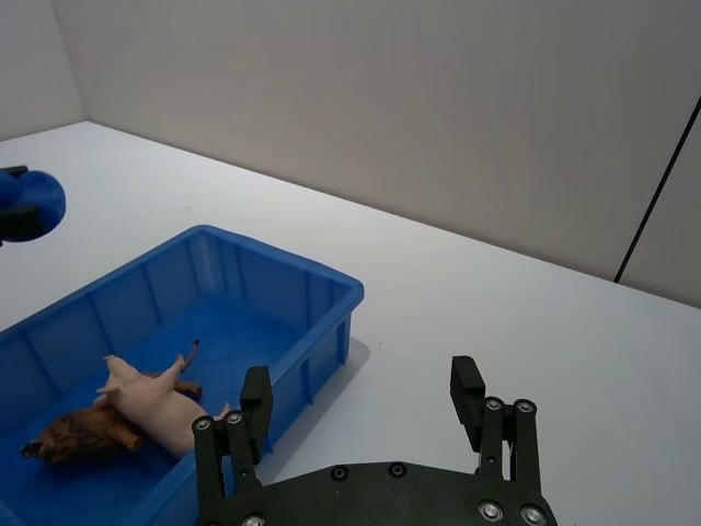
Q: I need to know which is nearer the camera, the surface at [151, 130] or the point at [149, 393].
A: point at [149, 393]
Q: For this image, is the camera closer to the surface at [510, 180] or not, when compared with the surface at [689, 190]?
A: Nope
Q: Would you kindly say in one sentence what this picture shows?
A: The picture shows a black gripper in front of a blue bin holding two toy animals on a white surface.
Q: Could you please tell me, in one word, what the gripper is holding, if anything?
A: Nothing
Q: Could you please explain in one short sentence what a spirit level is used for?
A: A spirit level is used to check whether a surface is perfectly horizontal or vertical.
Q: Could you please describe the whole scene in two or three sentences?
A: A blue plastic bin sits on a white surface, with a pink toy animal and a brown toy animal lying inside it. The black jaws of a gripper reach in from the bottom of the view, and part of a blue and black object shows at the left edge. Plain, pale walls stand behind the surface, with a thin black line running down on the right.
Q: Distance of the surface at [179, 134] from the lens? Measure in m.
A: 0.727
